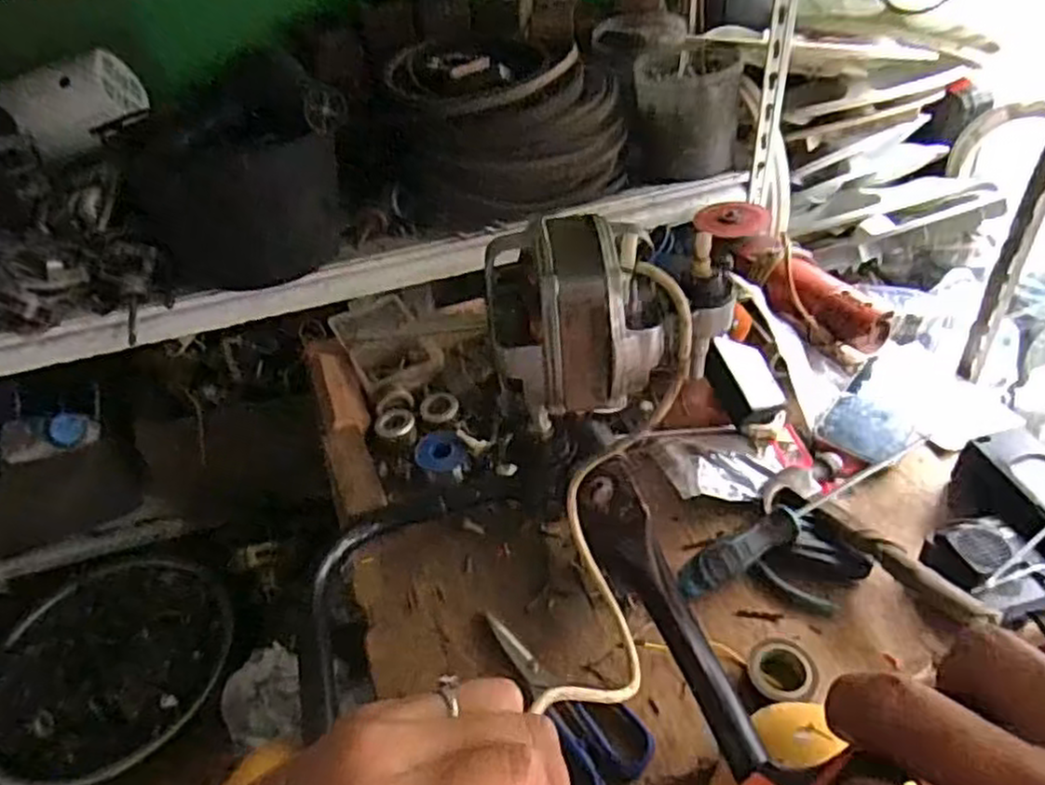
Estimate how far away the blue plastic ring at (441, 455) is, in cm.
75.8
